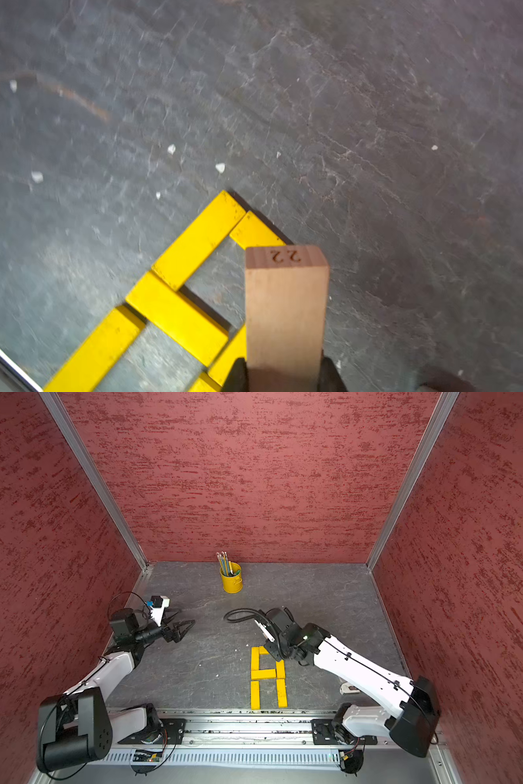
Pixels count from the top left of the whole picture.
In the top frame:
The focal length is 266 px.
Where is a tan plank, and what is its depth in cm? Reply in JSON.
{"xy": [286, 322], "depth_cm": 8.3}
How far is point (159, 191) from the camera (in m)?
0.25
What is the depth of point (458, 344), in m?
0.29
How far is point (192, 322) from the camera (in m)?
0.23
